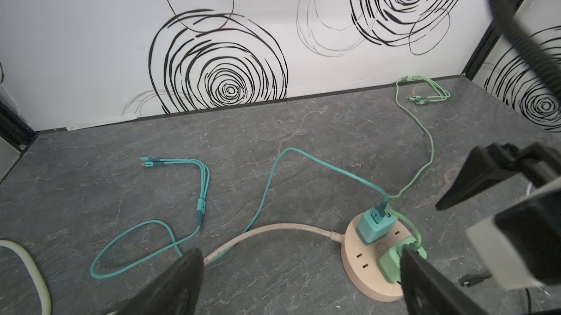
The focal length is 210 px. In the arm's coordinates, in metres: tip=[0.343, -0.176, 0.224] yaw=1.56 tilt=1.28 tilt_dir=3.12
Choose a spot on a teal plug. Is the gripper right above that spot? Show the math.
Teal plug: at (376, 224)
Going straight down, the gripper lands: below the image
Error right in the image ≈ 0.103 m
Error up in the image ≈ 0.086 m
Image right, in the arm's axes = (cos(yaw), sin(yaw)) = (cos(1.56), sin(1.56)) = (0.011, 1.000)
Image up, in the arm's axes = (-sin(yaw), cos(yaw)) = (-1.000, 0.011)
Move = error right * image right + error up * image up = 0.103 * (0.011, 1.000) + 0.086 * (-1.000, 0.011) = (-0.085, 0.104) m
Goal = tip + move = (0.343, -0.176) + (-0.085, 0.104) = (0.258, -0.072) m
Length of the move = sqrt((-0.085)^2 + 0.104^2) = 0.134 m
Lined up (within 0.02 m)? 0.134 >= 0.02, so no
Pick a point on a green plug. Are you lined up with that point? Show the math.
Green plug: at (388, 264)
Going straight down, the gripper lands: below the image
Error right in the image ≈ 0.113 m
Error up in the image ≈ 0.048 m
Image right, in the arm's axes = (cos(yaw), sin(yaw)) = (cos(1.56), sin(1.56)) = (0.011, 1.000)
Image up, in the arm's axes = (-sin(yaw), cos(yaw)) = (-1.000, 0.011)
Move = error right * image right + error up * image up = 0.113 * (0.011, 1.000) + 0.048 * (-1.000, 0.011) = (-0.047, 0.114) m
Goal = tip + move = (0.343, -0.176) + (-0.047, 0.114) = (0.296, -0.062) m
Length of the move = sqrt((-0.047)^2 + 0.114^2) = 0.123 m
Lined up (within 0.02 m)? 0.123 >= 0.02, so no
